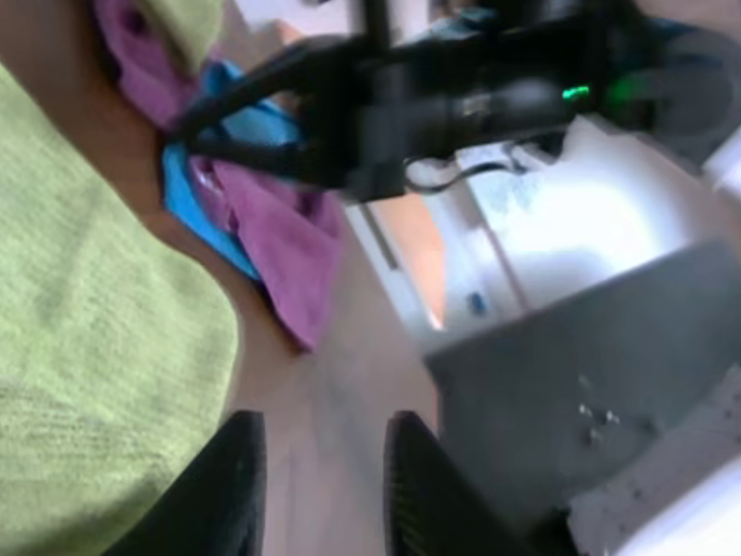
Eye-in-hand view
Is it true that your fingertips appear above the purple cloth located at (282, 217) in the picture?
no

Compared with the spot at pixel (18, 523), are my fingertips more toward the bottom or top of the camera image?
top

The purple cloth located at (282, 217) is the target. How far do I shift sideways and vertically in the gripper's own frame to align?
left 0.034 m / down 0.155 m

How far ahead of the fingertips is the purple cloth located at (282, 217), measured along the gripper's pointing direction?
0.421 m

